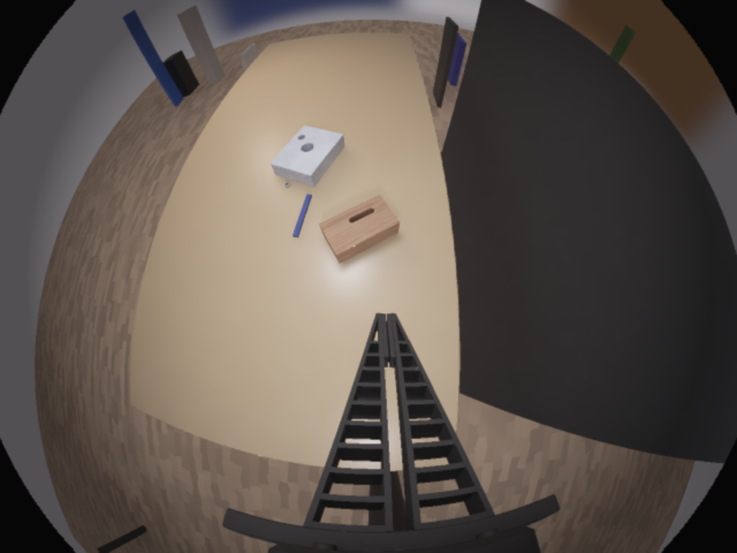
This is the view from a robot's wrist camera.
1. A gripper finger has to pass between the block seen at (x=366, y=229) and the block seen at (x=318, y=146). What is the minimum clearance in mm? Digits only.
91
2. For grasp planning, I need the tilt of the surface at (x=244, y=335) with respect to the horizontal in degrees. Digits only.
0
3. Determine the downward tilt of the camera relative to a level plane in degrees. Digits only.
72
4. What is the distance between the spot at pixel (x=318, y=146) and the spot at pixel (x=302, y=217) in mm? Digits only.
135
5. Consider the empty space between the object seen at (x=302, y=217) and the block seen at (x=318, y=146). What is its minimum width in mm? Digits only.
19
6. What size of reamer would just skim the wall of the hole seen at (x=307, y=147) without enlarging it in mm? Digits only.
24
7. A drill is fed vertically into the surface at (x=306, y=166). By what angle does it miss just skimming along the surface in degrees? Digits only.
89
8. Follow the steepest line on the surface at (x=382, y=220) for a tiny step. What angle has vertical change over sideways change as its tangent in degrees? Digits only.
0
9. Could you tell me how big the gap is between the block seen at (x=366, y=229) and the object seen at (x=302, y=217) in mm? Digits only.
37
